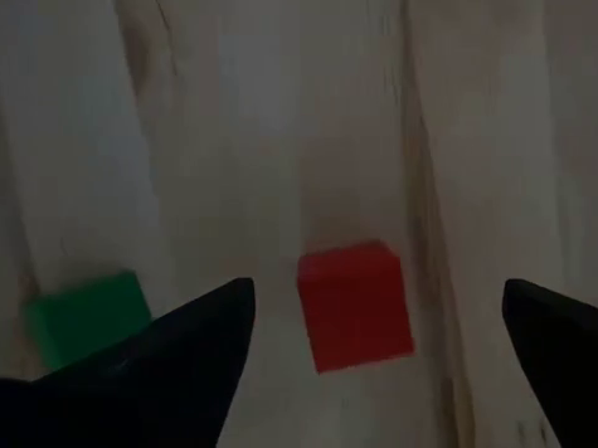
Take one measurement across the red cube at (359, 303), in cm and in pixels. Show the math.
Actual size ~ 2.9 cm
Edge pixels: (304, 315), (404, 294)
Size in the image = sqrt((404 - 304)**2 + (315 - 294)**2) = 102 px
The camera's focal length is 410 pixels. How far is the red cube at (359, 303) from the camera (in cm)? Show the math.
Distance = focal length * actual size / size in the image = 410 * 2.9 / 102 = 11.7 cm
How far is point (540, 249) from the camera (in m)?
0.149
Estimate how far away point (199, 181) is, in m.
0.138
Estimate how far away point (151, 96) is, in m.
0.133
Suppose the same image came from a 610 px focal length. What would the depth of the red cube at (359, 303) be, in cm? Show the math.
Distance = focal length * actual size / size in the image = 610 * 2.9 / 102 = 17.3 cm
